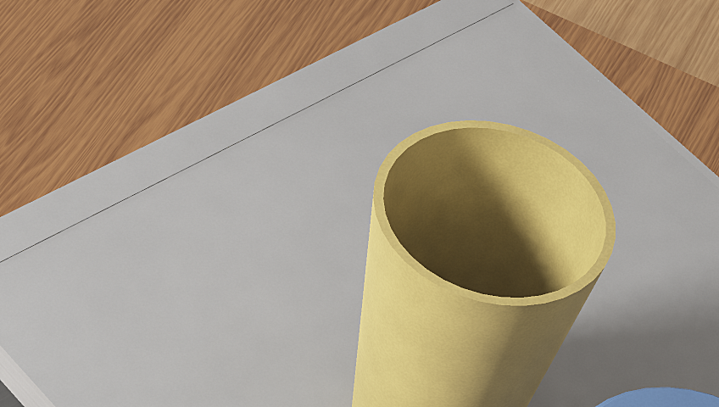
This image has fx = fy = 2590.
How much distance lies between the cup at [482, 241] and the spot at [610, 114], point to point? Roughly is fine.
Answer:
The distance is about 6in.
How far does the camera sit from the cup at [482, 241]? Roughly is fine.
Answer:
Looks like 32in.
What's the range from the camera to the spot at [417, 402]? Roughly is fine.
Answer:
I'd say 31in.
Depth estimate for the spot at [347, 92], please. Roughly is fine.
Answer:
37in.
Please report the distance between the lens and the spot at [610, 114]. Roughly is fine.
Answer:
It's roughly 37in from the lens.
